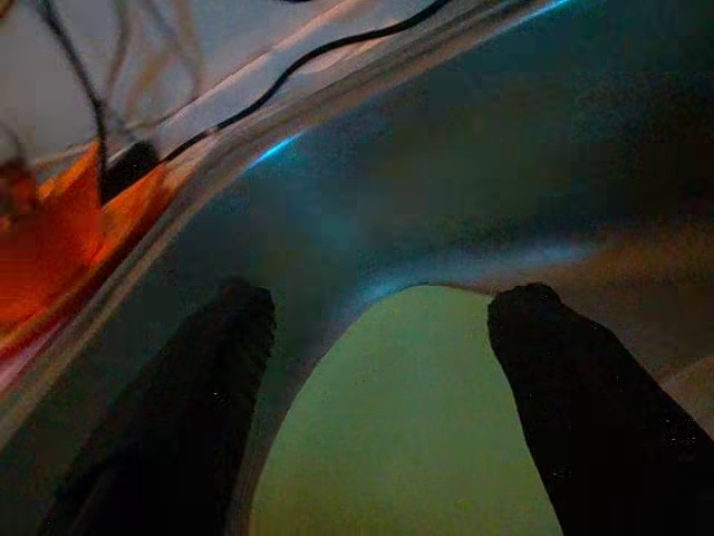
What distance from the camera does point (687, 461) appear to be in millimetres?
56

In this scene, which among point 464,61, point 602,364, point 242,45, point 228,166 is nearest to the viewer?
point 602,364

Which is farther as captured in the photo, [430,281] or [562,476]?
[430,281]

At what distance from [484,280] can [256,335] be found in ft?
0.93

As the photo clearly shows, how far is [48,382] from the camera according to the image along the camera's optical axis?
9.96 inches

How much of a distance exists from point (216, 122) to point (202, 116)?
21 millimetres

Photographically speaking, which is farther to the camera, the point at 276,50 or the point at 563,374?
the point at 276,50

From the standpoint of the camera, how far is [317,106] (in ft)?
1.09

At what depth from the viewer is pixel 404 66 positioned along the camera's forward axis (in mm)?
290

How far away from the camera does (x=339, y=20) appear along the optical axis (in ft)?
1.18

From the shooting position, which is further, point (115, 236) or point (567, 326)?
point (115, 236)

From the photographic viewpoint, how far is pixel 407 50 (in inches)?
11.66

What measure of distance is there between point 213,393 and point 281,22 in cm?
39.3

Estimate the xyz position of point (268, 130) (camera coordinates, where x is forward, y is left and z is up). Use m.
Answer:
(0.359, 0.073, 0.106)

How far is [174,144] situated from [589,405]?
0.50m

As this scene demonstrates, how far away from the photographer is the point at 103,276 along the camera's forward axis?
327 millimetres

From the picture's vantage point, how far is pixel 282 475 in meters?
0.33

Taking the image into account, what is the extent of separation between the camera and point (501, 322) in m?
0.10

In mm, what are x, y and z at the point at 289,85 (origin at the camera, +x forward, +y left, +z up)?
(403, 63, 160)

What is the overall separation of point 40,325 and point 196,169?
0.17 metres

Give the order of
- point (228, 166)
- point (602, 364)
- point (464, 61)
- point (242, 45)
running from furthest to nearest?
point (242, 45) > point (228, 166) > point (464, 61) > point (602, 364)

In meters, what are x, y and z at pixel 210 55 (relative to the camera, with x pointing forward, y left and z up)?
(0.426, 0.143, 0.199)

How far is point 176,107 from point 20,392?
327 millimetres
